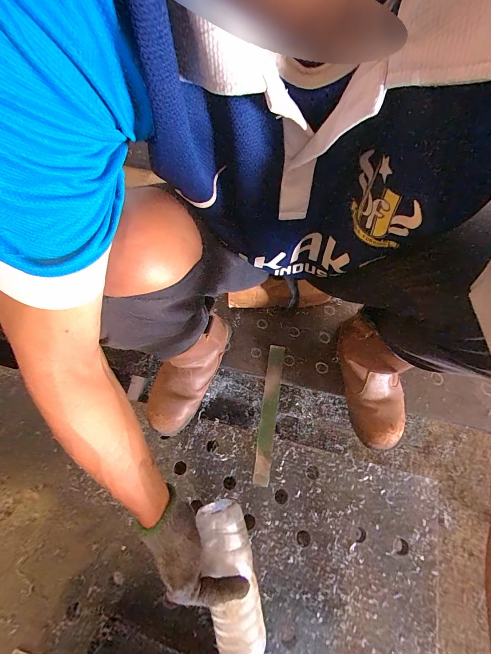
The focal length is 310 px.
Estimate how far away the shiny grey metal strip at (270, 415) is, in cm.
64.2
